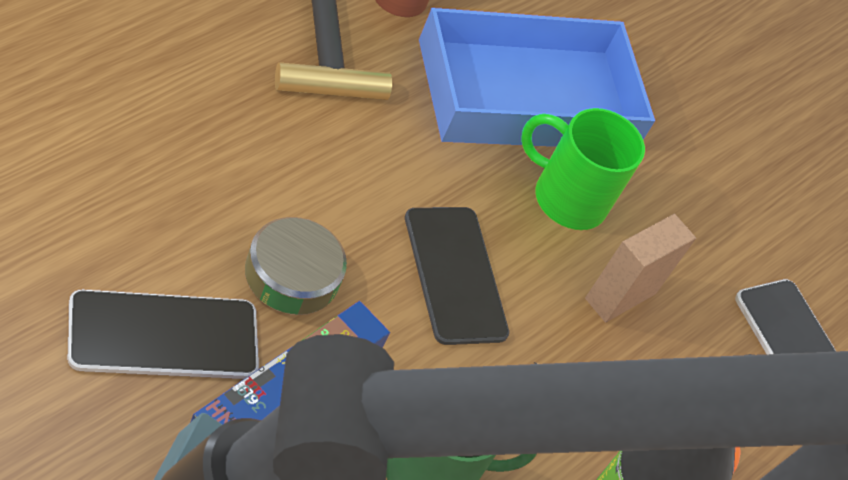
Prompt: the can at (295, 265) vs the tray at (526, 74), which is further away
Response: the tray

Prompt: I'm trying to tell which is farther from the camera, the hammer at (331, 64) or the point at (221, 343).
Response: the hammer at (331, 64)

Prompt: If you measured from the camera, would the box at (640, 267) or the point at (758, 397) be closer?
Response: the point at (758, 397)

